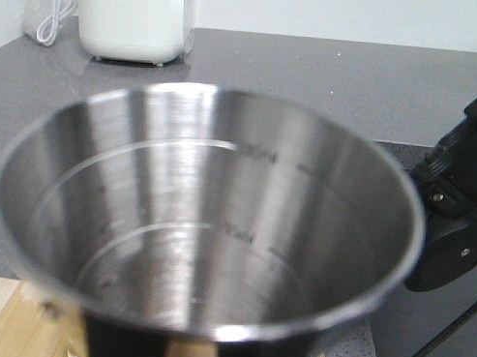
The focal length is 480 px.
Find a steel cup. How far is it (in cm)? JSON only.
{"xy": [208, 223], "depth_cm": 12.0}
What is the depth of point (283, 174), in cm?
10.7
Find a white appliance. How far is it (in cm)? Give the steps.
Location: (135, 28)
Edge pixels: (79, 33), (192, 33)
Span in pixels = 192 − 79 = 113 px
Physical span ≈ 21.7 cm
Distance = focal length × physical span ÷ span in pixels = 480 × 21.7 ÷ 113 = 92.2 cm
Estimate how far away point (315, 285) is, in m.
0.106
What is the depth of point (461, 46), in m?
1.131
